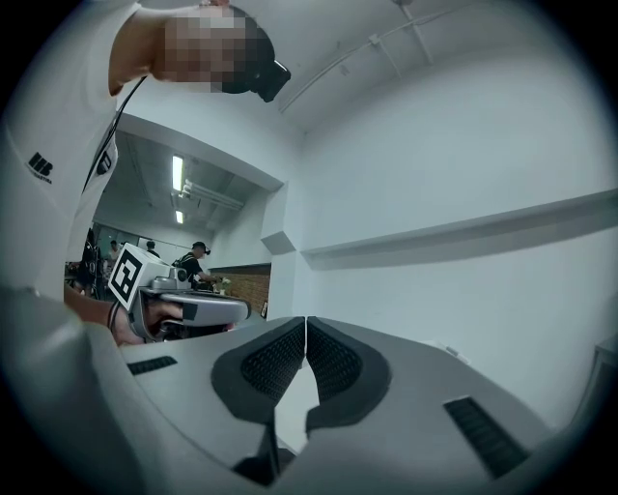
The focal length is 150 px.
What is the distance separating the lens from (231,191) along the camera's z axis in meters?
3.061

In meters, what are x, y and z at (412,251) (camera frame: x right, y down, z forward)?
(0.602, 0.052, 0.719)

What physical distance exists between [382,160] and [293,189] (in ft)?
2.745

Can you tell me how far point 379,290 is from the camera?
819 millimetres

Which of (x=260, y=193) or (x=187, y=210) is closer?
(x=260, y=193)

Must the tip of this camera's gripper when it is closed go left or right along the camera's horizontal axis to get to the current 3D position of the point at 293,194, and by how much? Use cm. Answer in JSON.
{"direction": "left", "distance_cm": 13.1}

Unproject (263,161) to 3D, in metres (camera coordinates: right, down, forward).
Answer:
(-0.442, -0.807, 1.301)

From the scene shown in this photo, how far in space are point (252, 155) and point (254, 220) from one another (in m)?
1.325

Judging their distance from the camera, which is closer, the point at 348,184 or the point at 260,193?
the point at 348,184

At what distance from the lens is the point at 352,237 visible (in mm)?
878

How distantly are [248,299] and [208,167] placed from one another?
2640 millimetres

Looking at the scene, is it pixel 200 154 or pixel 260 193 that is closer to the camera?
pixel 200 154

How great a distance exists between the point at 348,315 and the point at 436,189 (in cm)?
93.6

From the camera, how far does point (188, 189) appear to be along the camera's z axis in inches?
100.16

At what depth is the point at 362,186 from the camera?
91.6 cm

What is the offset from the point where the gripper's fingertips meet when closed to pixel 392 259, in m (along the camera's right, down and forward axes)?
(0.523, 0.049, 0.694)

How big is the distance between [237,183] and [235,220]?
930 millimetres

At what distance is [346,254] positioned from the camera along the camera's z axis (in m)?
1.059

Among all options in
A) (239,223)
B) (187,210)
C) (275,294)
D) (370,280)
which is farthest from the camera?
(187,210)

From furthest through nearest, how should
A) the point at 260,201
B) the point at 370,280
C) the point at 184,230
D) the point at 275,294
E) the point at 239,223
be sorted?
the point at 184,230
the point at 239,223
the point at 260,201
the point at 275,294
the point at 370,280

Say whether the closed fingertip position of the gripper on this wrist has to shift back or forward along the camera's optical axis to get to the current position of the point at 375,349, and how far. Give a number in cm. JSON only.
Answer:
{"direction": "back", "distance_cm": 4.8}

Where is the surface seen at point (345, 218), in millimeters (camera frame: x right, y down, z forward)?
(257, -163, 960)

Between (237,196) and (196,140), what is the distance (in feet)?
8.042

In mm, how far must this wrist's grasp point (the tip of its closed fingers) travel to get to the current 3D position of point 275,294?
1292

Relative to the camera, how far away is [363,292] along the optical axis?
2.925ft

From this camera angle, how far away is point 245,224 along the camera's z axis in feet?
8.764

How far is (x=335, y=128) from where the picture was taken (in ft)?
4.380
